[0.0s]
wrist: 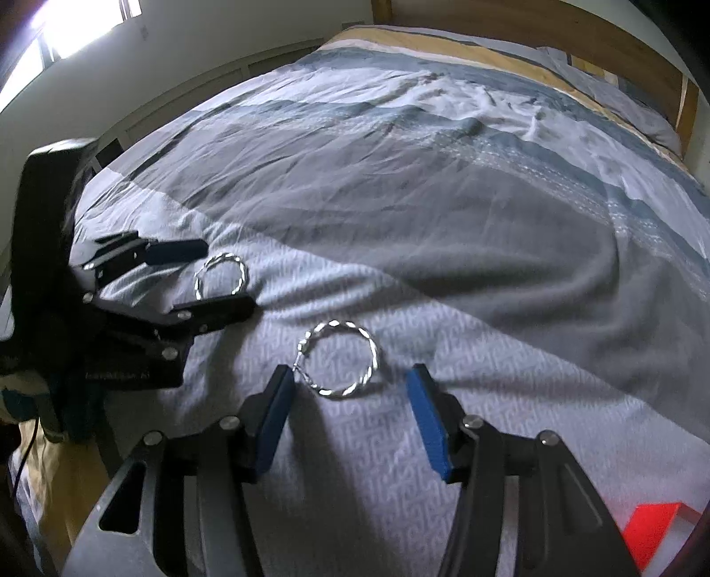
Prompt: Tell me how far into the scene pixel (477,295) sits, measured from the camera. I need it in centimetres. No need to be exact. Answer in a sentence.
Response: It's 13cm away.

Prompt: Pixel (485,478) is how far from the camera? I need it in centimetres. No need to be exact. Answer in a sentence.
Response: I'd say 5cm.

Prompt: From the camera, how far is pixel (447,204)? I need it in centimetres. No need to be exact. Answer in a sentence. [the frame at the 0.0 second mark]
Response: The camera is 17cm from pixel (447,204).

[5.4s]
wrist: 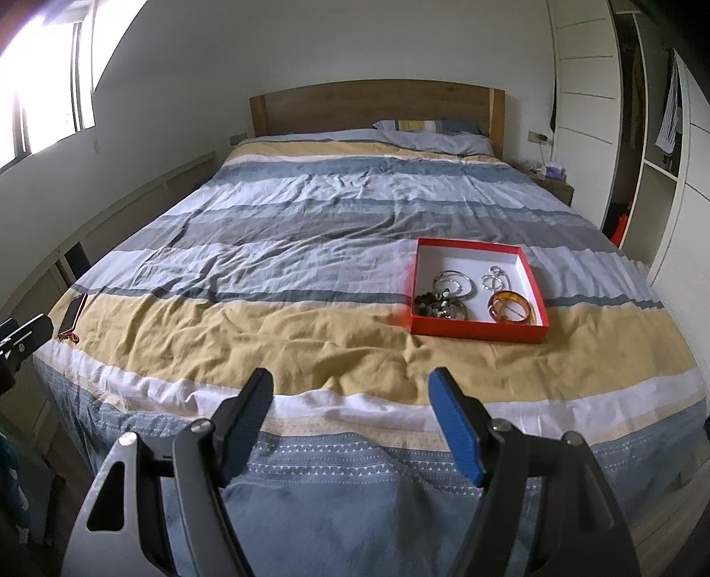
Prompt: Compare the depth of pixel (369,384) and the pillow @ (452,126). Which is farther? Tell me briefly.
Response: The pillow @ (452,126), I'd say.

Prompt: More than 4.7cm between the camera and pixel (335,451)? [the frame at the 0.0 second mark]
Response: yes

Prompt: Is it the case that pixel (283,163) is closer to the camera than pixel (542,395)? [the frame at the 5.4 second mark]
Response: no

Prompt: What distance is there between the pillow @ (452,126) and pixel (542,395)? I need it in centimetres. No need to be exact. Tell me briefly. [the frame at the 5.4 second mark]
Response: Somewhere around 179cm.

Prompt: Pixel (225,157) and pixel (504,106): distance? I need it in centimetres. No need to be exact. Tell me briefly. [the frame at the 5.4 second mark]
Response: 222cm or so.

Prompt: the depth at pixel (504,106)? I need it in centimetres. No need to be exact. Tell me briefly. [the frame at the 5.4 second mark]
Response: Approximately 132cm.

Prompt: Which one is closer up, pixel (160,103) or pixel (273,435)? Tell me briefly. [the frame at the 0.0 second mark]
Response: Pixel (273,435), it seems.

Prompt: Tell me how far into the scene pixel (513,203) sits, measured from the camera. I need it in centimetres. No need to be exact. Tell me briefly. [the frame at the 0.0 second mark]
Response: 16cm.

